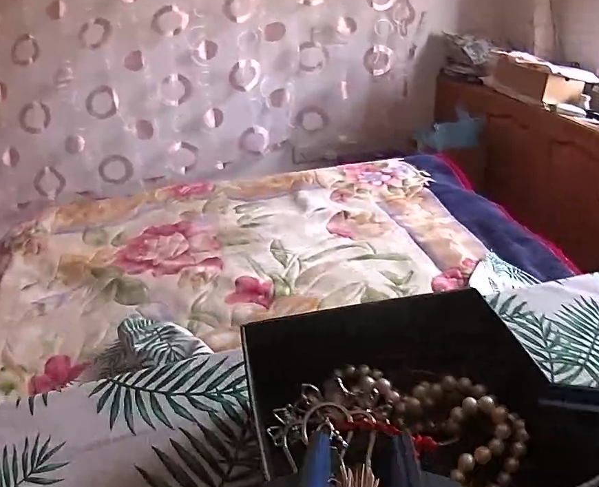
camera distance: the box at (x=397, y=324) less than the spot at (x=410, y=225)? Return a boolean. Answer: true
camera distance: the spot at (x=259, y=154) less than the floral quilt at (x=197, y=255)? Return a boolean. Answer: false
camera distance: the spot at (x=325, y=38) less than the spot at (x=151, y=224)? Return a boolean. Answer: false
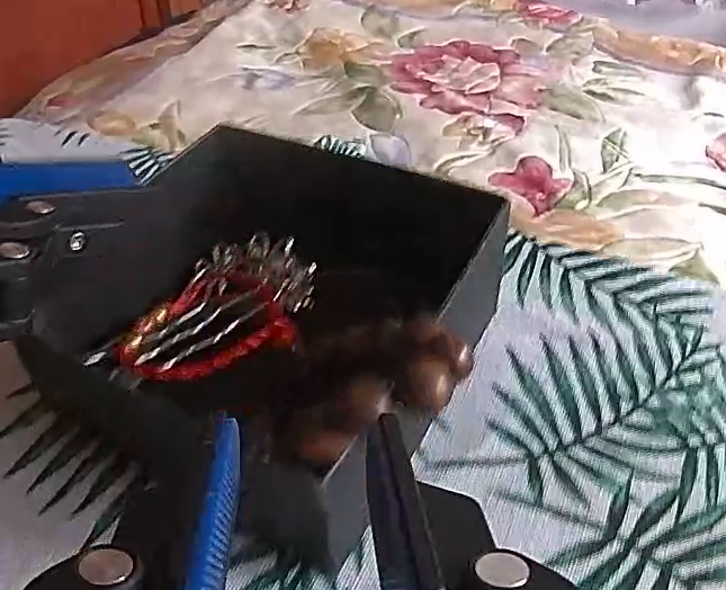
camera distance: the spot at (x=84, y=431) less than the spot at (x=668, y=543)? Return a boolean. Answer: false
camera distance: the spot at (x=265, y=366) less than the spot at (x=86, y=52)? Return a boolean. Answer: true
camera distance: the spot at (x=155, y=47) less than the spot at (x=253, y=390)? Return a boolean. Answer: false
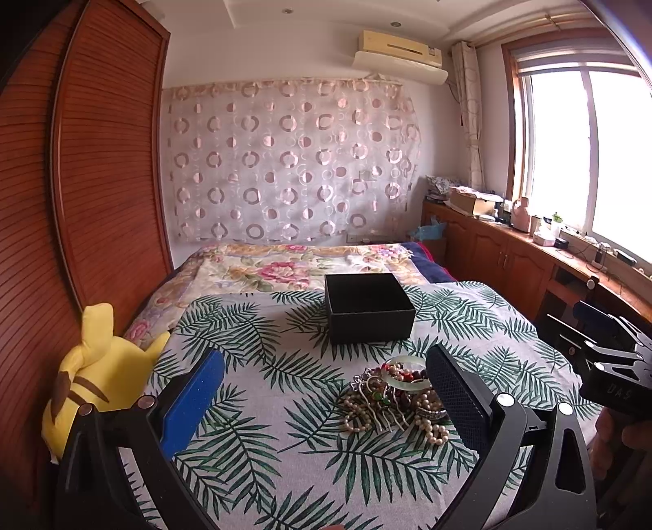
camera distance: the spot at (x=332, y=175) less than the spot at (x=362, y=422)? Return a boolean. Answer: false
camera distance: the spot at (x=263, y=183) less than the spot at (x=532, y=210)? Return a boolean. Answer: false
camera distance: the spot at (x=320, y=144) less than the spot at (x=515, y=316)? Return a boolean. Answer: false
